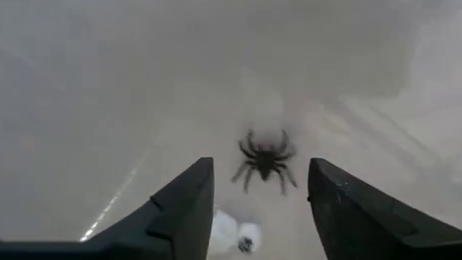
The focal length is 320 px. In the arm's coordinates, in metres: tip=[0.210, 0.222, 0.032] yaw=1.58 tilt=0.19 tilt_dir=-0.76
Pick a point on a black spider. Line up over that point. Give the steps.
Black spider: at (265, 161)
Spot straight below the gripper: (274, 131)
Error right in the picture ≈ -0.003 m
Error up in the picture ≈ -0.014 m
Picture right, in the arm's axes = (cos(yaw), sin(yaw)) = (cos(1.58), sin(1.58)) = (-0.009, 1.000)
Picture up, in the arm's axes = (-sin(yaw), cos(yaw)) = (-1.000, -0.009)
Move = error right × picture right + error up × picture up = -0.003 × (-0.009, 1.000) + (-0.014) × (-1.000, -0.009) = (0.014, -0.003) m
Goal = tip + move = (0.210, 0.222) + (0.014, -0.003) = (0.224, 0.219) m
Length of the move = √(0.014² + (-0.003)²) = 0.014 m
Lined up before moving (within 0.02 m)? 0.014 < 0.02, so yes
